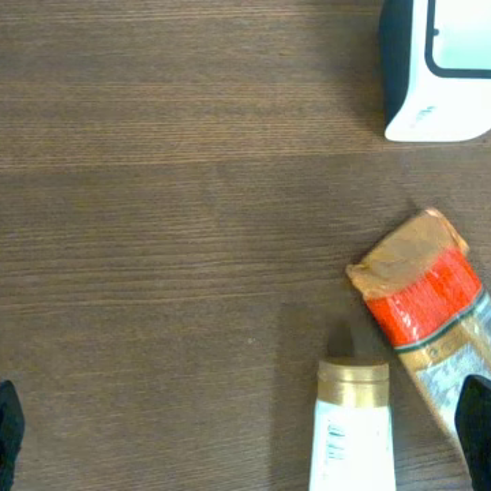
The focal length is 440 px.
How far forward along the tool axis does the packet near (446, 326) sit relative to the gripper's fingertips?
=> 19.2 centimetres
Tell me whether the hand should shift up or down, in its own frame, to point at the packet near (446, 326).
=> down
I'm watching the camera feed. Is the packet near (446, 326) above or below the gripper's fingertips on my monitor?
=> above
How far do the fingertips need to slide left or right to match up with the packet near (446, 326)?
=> right 14.8 centimetres
